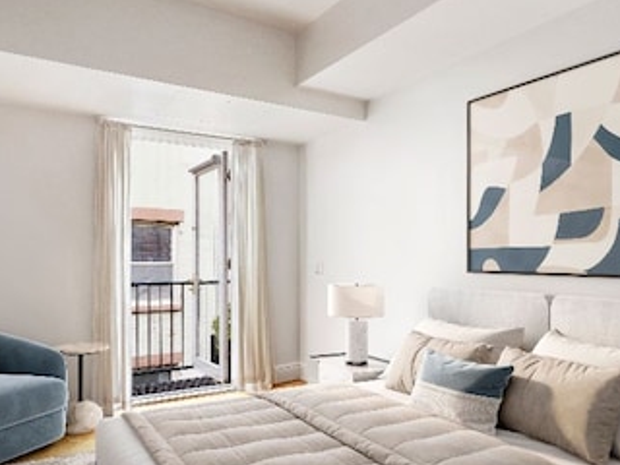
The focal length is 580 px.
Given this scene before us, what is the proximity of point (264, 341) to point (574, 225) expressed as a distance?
350 cm

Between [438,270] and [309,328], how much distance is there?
7.14 ft

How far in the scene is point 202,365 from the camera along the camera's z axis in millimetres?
6849

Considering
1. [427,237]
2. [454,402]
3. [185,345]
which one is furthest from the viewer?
[185,345]

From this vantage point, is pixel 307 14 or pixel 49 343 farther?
pixel 49 343

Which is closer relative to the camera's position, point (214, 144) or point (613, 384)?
point (613, 384)

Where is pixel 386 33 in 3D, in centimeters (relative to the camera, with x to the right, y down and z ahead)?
(47, -118, 353)

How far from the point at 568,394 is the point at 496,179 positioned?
160 centimetres

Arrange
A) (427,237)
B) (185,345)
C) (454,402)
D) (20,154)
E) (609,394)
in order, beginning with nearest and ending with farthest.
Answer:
(609,394) < (454,402) < (427,237) < (20,154) < (185,345)

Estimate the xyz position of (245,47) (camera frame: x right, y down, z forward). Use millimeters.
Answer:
(-432, -1318, 4405)

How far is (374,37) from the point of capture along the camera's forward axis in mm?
3614

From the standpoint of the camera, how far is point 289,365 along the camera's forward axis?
19.7 ft

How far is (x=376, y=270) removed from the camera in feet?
15.6

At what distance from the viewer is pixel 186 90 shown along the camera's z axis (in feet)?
14.0

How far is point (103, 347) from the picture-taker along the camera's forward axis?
15.7ft

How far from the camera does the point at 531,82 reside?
10.6ft

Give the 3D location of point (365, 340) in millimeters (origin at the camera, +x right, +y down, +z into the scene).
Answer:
(415, 785, 4195)

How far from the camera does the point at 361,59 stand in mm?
3965

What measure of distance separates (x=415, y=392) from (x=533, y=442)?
2.05 feet

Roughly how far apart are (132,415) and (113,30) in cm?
244

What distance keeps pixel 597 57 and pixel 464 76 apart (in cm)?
107

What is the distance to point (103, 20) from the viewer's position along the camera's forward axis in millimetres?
3941

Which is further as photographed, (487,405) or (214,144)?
(214,144)
